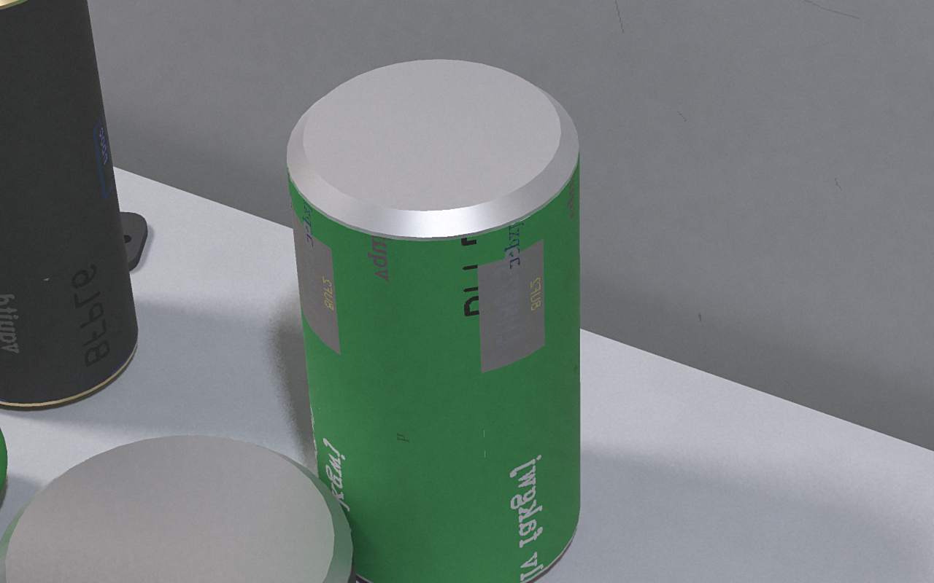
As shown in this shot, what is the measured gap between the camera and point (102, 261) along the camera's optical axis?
0.64 m

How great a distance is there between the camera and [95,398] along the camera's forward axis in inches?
26.18

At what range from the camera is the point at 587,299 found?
2.292ft

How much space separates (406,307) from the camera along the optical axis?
53.8 centimetres

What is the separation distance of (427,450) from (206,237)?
175mm

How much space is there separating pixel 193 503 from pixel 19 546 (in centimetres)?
4.2

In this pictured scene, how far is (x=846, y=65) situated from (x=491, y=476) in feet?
0.45

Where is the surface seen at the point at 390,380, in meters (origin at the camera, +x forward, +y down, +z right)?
(0.554, 0.020, -0.017)

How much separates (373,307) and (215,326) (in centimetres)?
15.4

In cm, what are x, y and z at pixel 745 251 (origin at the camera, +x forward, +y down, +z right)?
(65.6, -1.1, 7.5)

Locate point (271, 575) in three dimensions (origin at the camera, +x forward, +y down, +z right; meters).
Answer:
(0.563, 0.066, -0.045)

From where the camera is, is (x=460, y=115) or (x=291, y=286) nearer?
(x=460, y=115)

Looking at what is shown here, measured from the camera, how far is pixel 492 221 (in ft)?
1.73

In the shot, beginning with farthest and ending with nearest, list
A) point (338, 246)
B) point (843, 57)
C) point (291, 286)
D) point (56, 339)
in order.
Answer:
point (291, 286) → point (56, 339) → point (843, 57) → point (338, 246)

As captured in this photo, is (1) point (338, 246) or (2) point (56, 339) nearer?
(1) point (338, 246)

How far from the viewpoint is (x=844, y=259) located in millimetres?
640

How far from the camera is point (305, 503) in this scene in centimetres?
58.1

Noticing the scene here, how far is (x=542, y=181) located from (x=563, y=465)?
87 millimetres

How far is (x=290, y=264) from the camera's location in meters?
0.71

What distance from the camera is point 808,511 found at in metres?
0.62

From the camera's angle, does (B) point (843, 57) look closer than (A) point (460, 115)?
No

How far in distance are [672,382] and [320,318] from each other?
0.14 meters

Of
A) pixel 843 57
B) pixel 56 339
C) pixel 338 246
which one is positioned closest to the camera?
pixel 338 246
